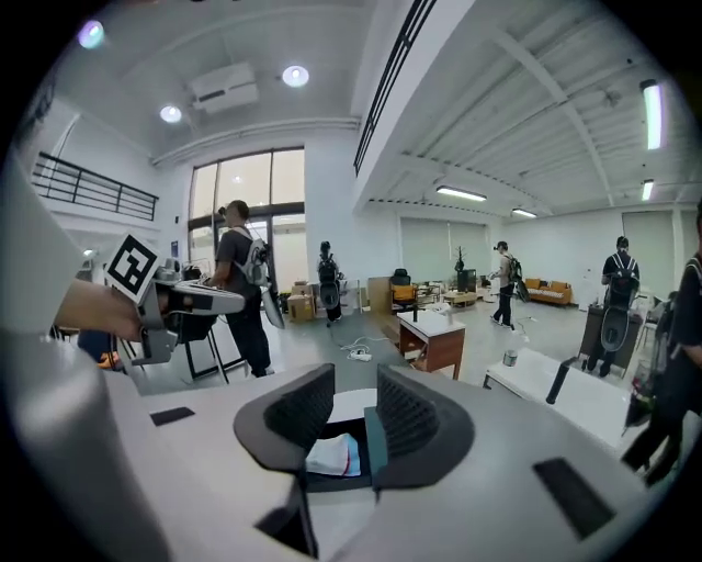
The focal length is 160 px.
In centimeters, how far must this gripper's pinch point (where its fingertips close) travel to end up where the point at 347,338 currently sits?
274.3

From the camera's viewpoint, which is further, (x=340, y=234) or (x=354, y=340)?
(x=340, y=234)

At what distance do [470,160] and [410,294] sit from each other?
3366 millimetres

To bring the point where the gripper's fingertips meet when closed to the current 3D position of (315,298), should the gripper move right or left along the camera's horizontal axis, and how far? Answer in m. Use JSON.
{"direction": "left", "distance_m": 0.948}

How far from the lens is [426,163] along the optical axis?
92.33 inches

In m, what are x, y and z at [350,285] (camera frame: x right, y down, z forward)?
(-0.086, 0.113, 4.232)

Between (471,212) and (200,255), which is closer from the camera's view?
(200,255)

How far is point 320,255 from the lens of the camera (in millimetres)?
3274

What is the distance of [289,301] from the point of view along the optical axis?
12.222 ft

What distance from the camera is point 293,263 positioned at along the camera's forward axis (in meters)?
4.572

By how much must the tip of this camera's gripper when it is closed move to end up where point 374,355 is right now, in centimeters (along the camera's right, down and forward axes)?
(28.1, 91.7, 196.6)

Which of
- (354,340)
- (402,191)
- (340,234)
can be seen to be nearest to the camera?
(354,340)

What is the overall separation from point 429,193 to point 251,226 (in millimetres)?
4980

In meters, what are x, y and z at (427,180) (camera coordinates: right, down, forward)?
(1.585, -2.182, 3.093)

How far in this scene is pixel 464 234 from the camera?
5.110m

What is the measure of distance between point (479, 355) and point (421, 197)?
13.039ft

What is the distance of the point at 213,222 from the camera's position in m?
3.915

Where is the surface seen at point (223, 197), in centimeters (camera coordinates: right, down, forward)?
(-396.6, -256.9, 395.2)

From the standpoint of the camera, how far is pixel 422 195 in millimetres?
3975

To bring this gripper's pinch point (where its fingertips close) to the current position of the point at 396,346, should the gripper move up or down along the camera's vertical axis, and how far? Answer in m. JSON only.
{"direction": "down", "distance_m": 0.946}

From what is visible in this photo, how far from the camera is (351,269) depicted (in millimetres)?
4557

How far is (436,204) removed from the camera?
4.646m

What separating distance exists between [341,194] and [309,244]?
1.654 m

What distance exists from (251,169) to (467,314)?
757.2 centimetres

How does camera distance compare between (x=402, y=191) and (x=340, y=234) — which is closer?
(x=402, y=191)

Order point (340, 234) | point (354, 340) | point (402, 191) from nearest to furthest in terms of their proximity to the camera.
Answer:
point (354, 340) < point (402, 191) < point (340, 234)

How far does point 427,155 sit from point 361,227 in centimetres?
257.9
